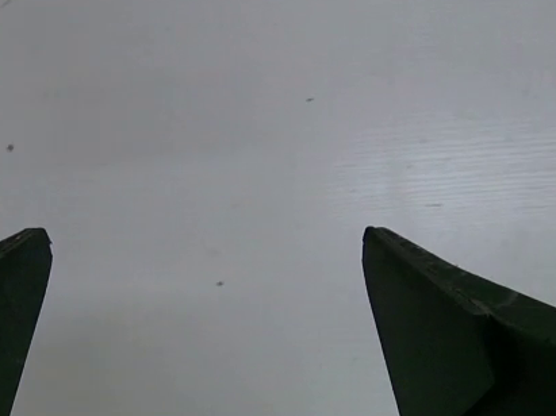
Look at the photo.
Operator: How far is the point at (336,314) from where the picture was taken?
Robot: 35.8 cm, roughly.
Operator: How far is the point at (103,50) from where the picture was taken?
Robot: 37.5 cm, roughly.
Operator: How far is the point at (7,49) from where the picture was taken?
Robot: 37.6 cm, roughly.
